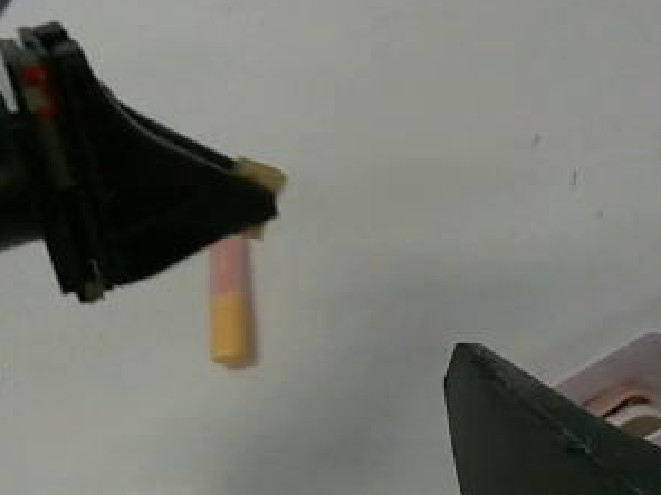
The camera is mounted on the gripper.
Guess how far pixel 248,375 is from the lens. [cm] Roughly 55.7 centimetres
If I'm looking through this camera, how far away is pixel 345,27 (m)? Roughly 0.652 metres
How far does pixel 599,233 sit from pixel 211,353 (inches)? Roughly 9.9 inches
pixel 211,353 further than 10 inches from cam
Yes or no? Yes
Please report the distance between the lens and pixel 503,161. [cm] Roughly 56.9 centimetres
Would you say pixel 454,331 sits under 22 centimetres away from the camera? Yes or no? No
